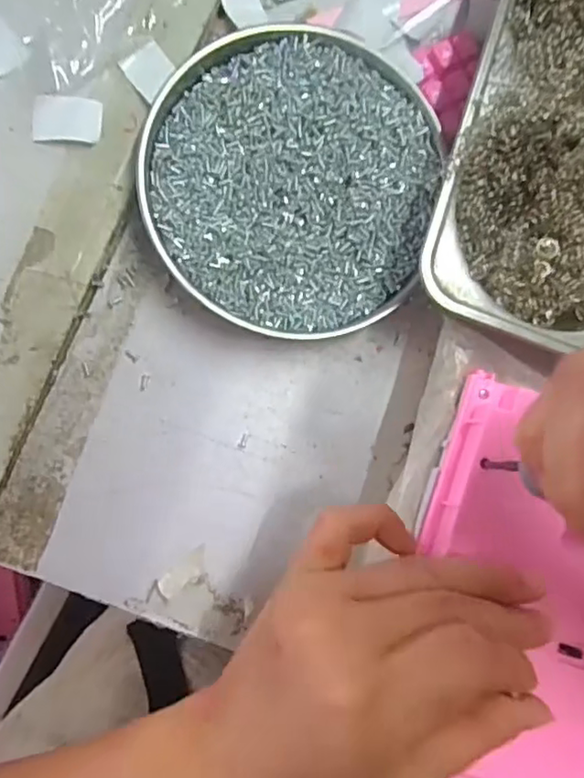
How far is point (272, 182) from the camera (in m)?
0.268
